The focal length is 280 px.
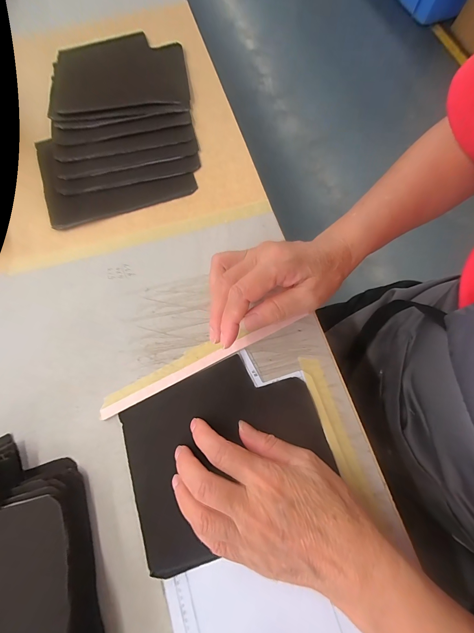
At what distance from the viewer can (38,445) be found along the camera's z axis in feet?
0.84

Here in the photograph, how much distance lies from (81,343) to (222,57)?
1.54 metres

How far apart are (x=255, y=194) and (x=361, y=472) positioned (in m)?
0.31

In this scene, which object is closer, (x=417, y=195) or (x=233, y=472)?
(x=233, y=472)

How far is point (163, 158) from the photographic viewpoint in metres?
0.34

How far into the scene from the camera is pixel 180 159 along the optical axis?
34.6cm

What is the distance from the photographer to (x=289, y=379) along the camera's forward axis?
0.27m

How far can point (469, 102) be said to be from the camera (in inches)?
9.21

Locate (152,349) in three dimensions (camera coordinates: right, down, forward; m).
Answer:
(-0.084, 0.033, 0.284)

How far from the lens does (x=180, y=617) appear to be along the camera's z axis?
221 mm

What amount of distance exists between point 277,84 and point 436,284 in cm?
148.4

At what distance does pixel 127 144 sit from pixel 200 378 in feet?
0.96

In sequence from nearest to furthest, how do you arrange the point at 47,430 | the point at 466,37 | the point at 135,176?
1. the point at 47,430
2. the point at 135,176
3. the point at 466,37

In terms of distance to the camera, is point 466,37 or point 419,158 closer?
point 419,158

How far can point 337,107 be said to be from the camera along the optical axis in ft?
4.16

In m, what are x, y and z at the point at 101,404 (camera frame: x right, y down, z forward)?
(-0.127, 0.082, 0.267)

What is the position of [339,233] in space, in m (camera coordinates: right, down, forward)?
(0.099, -0.080, 0.275)

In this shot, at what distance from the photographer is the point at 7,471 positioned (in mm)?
234

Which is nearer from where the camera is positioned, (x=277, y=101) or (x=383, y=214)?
(x=383, y=214)

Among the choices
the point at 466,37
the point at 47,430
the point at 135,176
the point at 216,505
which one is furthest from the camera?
the point at 466,37

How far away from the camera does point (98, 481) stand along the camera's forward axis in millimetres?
248

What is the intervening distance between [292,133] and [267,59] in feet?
1.52

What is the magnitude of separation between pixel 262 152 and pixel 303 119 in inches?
10.33
